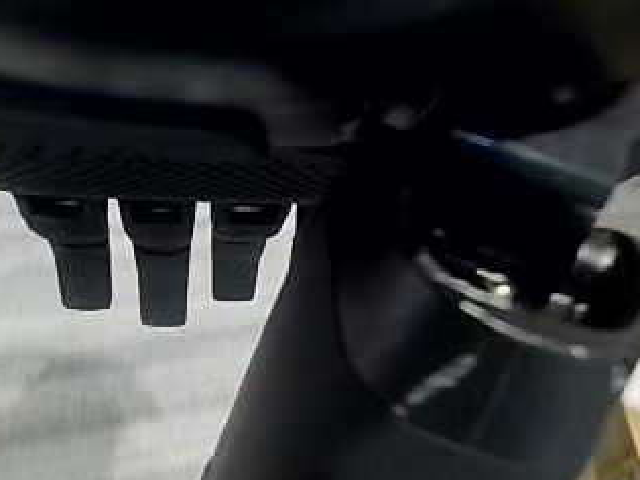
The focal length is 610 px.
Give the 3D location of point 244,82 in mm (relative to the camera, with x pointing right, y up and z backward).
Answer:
(-7, 13, -54)

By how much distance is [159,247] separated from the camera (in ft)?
0.389

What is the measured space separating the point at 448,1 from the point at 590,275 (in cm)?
2.7

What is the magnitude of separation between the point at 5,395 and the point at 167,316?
410mm

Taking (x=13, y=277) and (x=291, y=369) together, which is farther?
(x=13, y=277)

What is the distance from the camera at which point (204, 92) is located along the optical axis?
0.178 feet

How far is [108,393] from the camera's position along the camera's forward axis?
1.740 feet

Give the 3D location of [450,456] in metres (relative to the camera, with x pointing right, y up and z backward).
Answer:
(0.009, -0.016, -0.045)

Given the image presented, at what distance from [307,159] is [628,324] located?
33mm

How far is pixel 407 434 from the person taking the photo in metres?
0.048

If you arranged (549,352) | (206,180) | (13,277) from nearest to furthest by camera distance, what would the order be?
(549,352) < (206,180) < (13,277)

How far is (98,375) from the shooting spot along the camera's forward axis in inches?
20.93

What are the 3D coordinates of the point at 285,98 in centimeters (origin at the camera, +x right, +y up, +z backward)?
(-0.3, 1.2, -5.6)

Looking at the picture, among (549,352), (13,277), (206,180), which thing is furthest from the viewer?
(13,277)

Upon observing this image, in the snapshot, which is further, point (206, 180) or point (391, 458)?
point (206, 180)

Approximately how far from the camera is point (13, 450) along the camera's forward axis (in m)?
0.484

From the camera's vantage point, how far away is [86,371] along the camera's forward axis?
52.8 cm

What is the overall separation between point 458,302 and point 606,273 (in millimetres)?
18

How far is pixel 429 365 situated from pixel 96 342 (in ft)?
1.778

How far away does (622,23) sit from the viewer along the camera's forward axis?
0.169ft

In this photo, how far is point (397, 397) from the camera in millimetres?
49

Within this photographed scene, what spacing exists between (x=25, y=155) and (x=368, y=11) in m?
0.044
